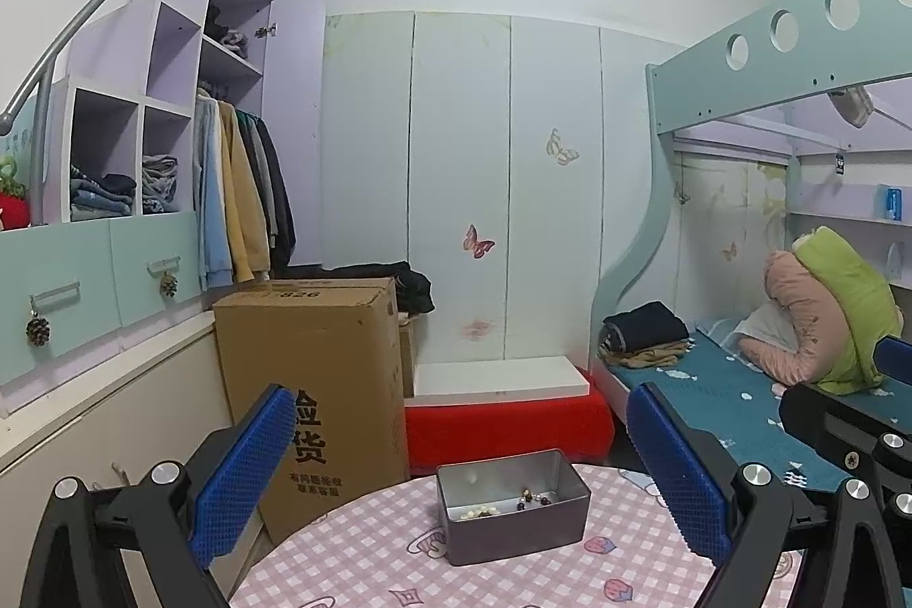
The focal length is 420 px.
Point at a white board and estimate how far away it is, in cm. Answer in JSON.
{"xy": [460, 90], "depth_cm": 157.3}
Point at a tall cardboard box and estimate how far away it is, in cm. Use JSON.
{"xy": [319, 338], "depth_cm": 93.1}
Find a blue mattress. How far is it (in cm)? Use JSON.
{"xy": [721, 395], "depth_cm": 117.4}
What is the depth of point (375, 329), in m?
0.949
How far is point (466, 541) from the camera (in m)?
0.334
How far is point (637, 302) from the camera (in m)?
1.743
